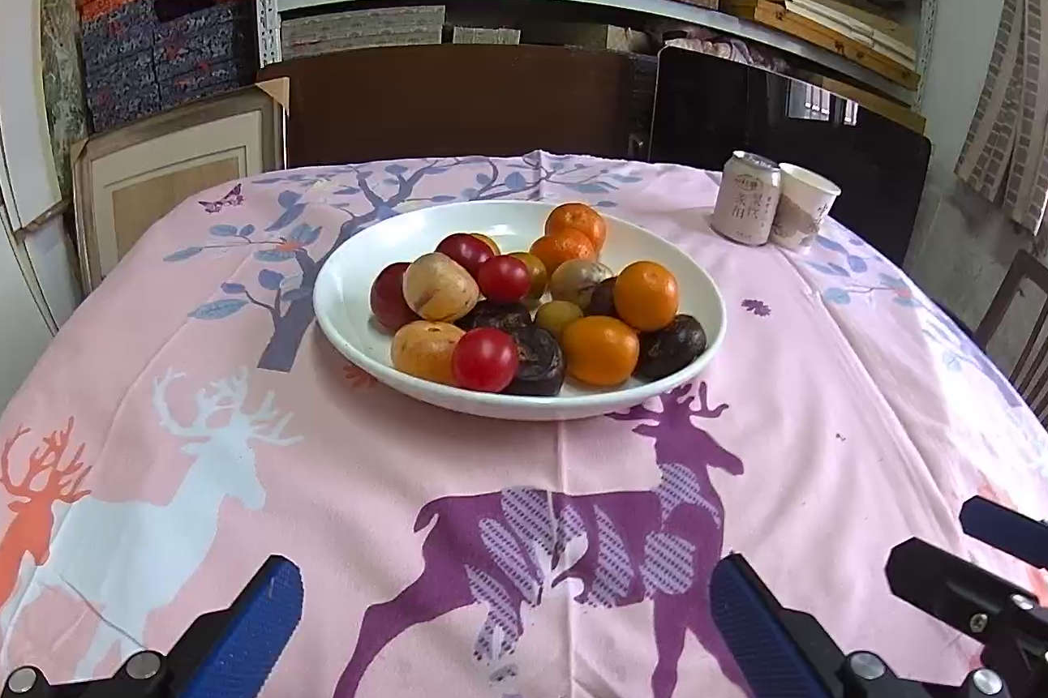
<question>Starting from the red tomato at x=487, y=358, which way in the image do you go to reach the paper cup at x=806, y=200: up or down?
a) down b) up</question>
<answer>b</answer>
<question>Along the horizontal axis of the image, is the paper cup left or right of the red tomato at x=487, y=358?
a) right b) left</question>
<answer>a</answer>
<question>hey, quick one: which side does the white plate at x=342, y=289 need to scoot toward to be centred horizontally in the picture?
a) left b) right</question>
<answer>b</answer>
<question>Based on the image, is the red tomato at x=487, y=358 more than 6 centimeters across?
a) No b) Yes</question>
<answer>a</answer>
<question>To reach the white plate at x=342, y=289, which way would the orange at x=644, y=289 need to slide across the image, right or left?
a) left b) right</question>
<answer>a</answer>
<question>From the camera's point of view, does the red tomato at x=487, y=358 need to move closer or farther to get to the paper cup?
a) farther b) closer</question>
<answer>a</answer>
